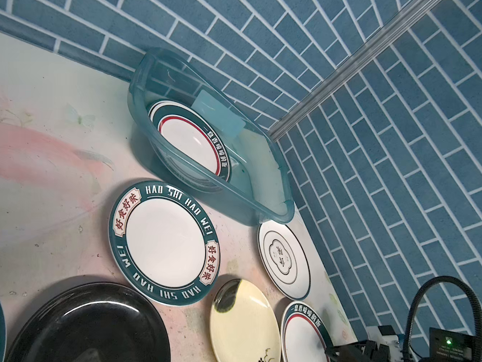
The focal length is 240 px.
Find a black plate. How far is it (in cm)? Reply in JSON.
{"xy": [101, 317], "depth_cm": 25.6}
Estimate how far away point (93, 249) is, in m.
0.294
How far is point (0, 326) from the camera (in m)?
0.204
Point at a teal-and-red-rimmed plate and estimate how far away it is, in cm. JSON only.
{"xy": [163, 237], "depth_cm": 36.6}
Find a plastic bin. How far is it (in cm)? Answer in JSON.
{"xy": [166, 83], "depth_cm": 47.7}
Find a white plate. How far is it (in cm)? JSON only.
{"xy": [281, 250], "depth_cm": 57.6}
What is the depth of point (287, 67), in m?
0.625
